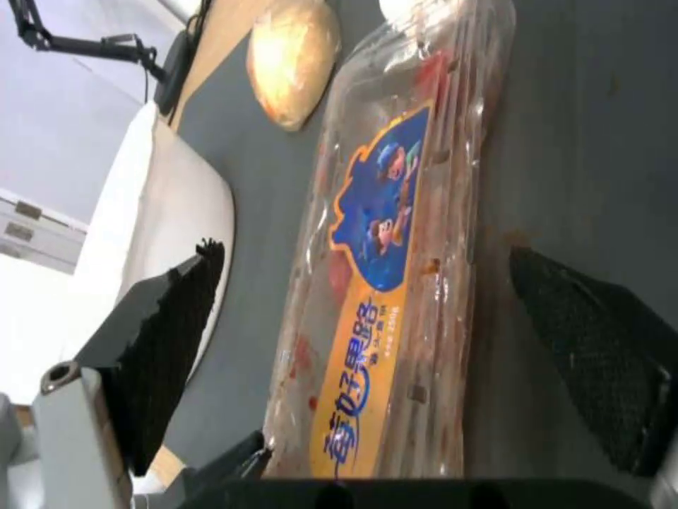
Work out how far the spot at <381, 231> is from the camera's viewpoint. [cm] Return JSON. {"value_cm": 15.3}
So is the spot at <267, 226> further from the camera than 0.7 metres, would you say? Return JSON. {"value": false}
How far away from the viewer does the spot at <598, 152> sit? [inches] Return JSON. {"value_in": 5.3}
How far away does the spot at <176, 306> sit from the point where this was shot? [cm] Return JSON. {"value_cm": 9.3}
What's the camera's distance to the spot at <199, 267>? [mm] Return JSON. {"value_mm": 107}
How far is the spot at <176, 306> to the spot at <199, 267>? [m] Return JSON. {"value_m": 0.016}
